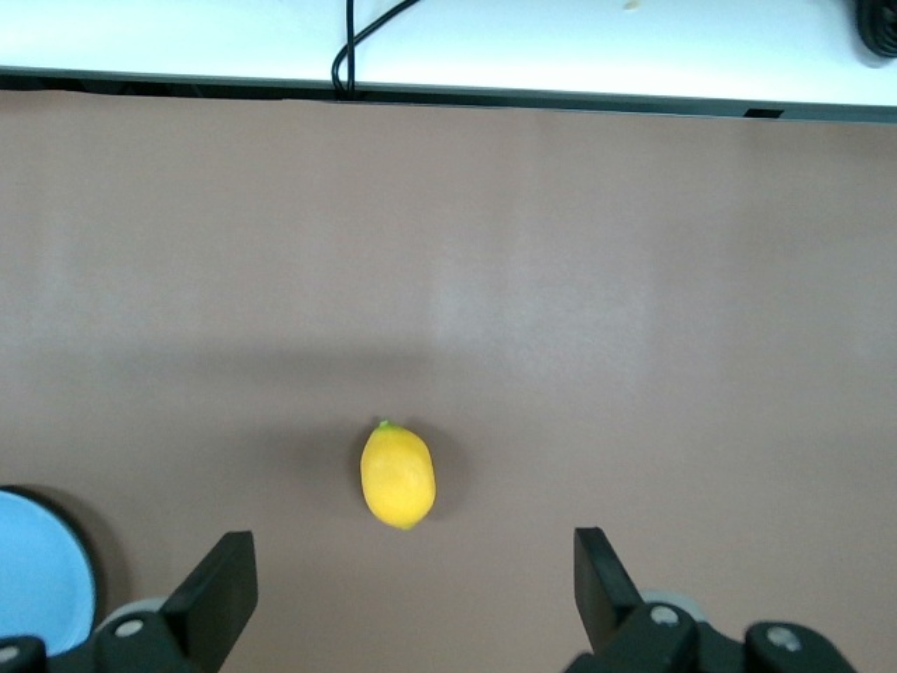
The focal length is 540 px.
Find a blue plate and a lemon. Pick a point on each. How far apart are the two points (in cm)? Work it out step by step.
Blue plate: pixel (37, 575), depth ≈ 47.9 cm
Lemon: pixel (398, 476), depth ≈ 43.6 cm
Offset across the image ≈ 34.2 cm
Depth offset = 47.9 - 43.6 = 4.3 cm
Total distance = √(offset across the image² + depth offset²) = √(34.2² + 4.3²) = 34.5 cm
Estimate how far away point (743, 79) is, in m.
0.50
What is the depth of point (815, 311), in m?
0.49
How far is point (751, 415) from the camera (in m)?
0.49
